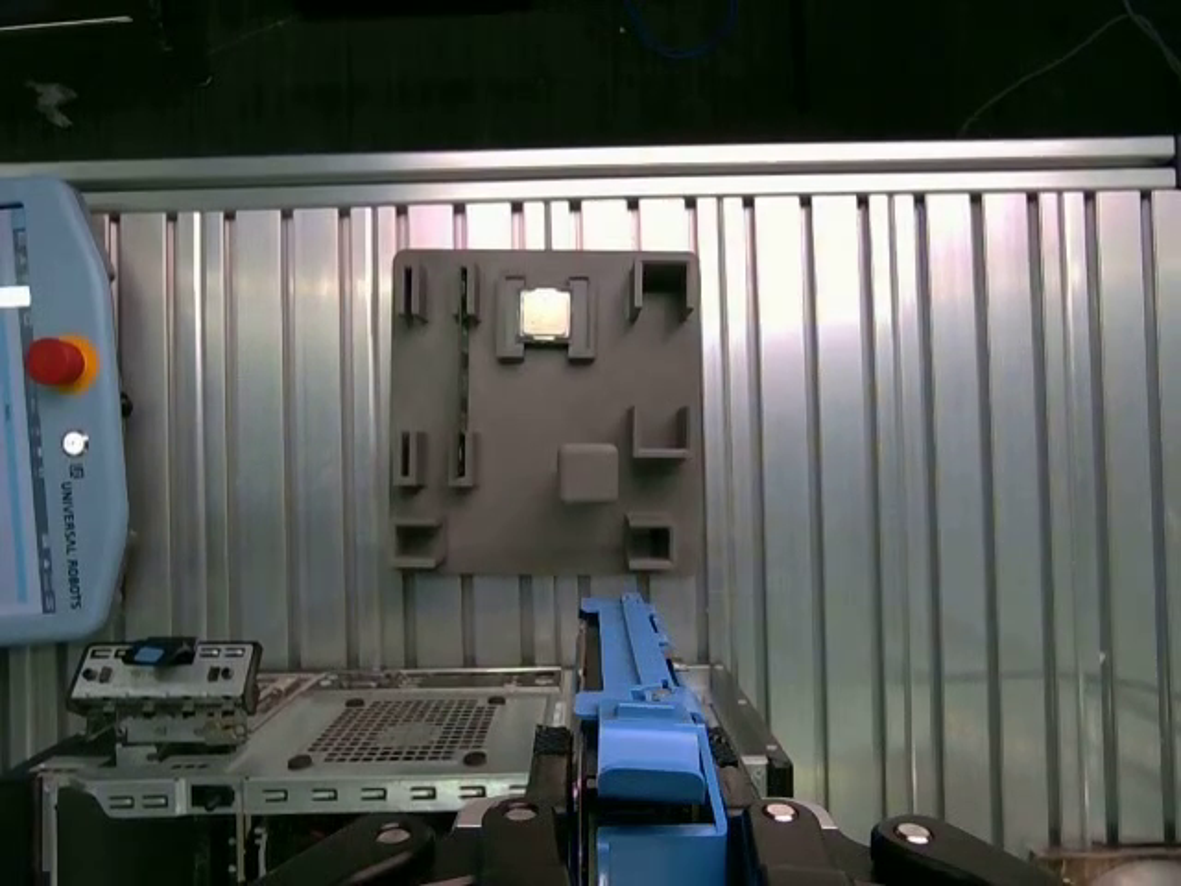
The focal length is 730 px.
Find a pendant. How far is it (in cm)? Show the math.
Location: (56, 480)
Opposite edges: (64, 183), (64, 641)
Size in the image = 641 - 183 = 458 px
Physical size ≈ 29.0 cm
Depth = focal length · physical size / size in the image = 730 · 29.0 / 458 = 46.2 cm
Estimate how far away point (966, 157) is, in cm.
50.3
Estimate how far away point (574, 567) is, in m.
0.49
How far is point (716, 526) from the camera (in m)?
0.50
